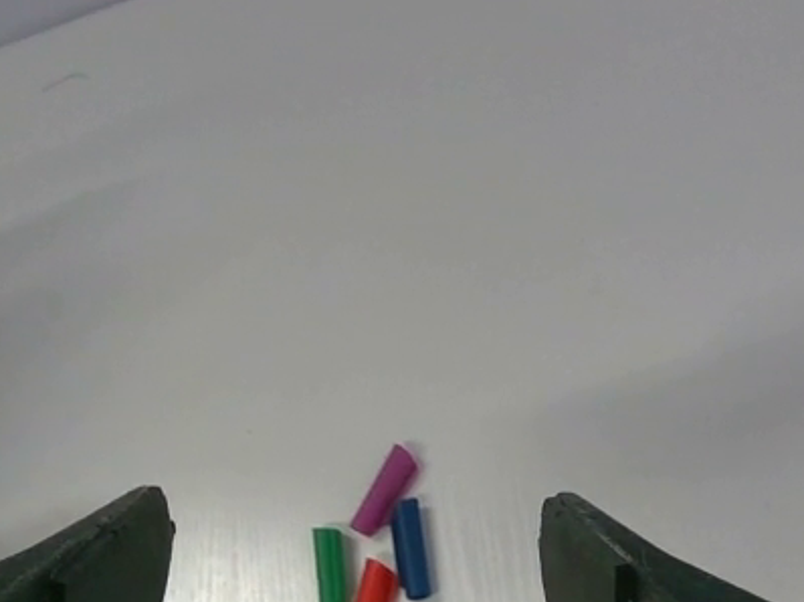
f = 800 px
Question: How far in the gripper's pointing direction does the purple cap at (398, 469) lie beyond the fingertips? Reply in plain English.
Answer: The purple cap at (398, 469) lies ahead of the gripper tips, along the gripper axis, by 11.9 centimetres.

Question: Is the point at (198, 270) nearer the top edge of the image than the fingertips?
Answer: Yes.

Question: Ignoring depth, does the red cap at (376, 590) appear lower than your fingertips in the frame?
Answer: Yes.

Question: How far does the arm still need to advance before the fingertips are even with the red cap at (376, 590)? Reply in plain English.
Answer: The remaining forward travel before the fingers are even with the red cap at (376, 590) is 6.9 centimetres.

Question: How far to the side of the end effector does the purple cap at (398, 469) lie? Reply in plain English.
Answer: The left/right gap between the gripper fingers and the purple cap at (398, 469) measures 0.9 centimetres right.

